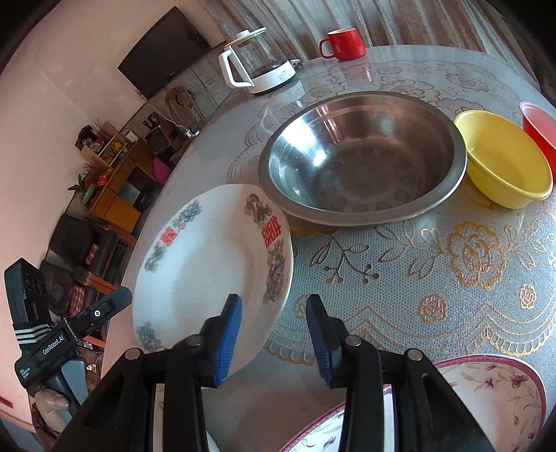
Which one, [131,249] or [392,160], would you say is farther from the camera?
[131,249]

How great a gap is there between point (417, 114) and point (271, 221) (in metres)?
0.166

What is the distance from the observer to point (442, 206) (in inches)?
5.31

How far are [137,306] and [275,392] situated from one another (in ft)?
0.576

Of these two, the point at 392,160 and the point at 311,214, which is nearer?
the point at 311,214

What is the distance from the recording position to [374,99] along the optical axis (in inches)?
6.45

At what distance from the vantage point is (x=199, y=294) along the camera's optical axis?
0.661 feet

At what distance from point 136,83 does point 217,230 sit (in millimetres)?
2511

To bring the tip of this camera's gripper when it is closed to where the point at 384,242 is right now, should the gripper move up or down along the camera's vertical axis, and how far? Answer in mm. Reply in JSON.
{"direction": "up", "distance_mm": 37}

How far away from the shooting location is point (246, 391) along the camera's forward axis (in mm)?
140

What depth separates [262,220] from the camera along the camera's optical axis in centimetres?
17.7

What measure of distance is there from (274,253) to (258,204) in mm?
53

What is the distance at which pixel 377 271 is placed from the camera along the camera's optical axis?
0.142m

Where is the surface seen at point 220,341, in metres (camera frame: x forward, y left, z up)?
(0.080, 0.022, -0.041)

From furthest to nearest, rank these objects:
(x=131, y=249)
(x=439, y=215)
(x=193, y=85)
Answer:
(x=131, y=249)
(x=193, y=85)
(x=439, y=215)

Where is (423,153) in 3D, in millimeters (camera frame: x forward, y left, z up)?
(144, -134, 80)

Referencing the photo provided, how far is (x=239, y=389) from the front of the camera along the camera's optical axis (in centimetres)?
14.3

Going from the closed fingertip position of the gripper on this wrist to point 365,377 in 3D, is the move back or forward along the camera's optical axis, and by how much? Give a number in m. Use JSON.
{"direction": "back", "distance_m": 0.074}

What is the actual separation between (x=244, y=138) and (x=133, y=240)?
98.17 inches

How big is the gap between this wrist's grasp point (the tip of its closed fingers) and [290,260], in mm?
28

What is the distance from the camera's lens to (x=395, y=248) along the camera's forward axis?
143 mm

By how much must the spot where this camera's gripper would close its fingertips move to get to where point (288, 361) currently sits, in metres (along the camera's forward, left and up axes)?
(0.011, -0.010, -0.050)

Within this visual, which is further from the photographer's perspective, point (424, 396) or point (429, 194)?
point (429, 194)

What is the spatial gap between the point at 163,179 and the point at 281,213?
8.873ft

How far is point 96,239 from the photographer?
1939 millimetres

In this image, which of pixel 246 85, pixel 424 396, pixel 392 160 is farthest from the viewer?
pixel 246 85

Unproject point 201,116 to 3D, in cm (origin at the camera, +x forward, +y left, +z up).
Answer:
(181.1, 72.5, 127.9)
